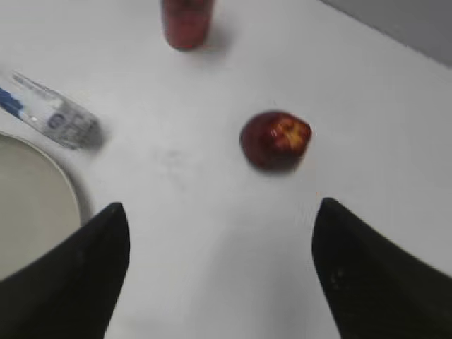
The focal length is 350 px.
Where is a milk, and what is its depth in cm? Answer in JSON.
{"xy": [53, 116], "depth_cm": 30.4}
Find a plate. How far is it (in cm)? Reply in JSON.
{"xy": [21, 205], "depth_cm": 37.6}
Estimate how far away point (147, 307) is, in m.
0.381
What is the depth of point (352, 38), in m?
0.421
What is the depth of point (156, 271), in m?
0.385
